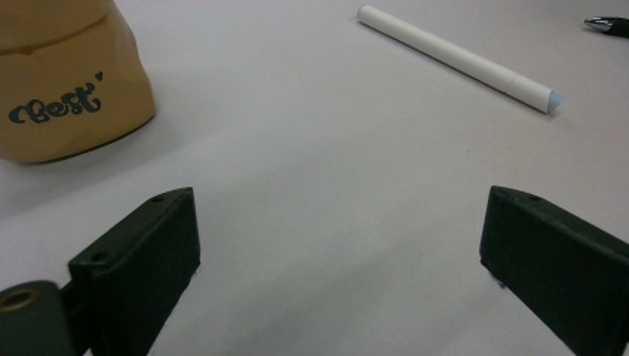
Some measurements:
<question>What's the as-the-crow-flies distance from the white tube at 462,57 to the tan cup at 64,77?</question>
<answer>22.1 cm</answer>
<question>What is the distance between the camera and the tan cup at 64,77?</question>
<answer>13.0 cm</answer>
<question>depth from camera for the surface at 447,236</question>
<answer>14.4 cm</answer>
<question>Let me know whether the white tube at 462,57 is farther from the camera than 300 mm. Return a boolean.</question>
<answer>false</answer>
